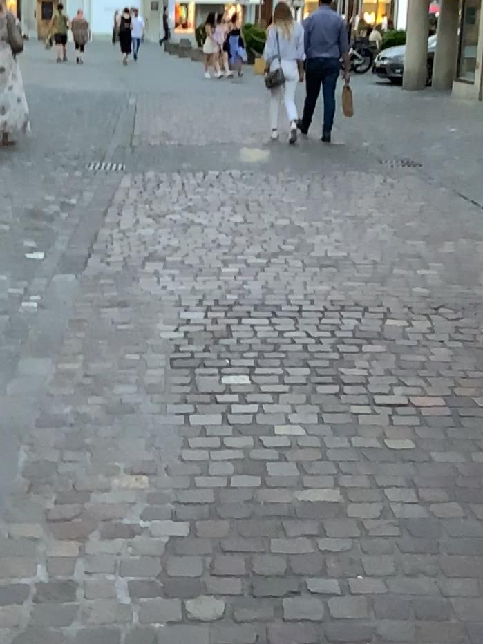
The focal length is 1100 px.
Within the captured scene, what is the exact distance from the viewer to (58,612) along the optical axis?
2.49 m

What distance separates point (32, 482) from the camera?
3.19m

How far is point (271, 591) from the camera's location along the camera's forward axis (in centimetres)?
258

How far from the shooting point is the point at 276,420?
3685 millimetres

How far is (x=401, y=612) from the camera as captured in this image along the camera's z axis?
2.48m

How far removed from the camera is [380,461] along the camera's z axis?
132 inches

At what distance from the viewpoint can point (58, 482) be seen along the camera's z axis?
3.20 meters
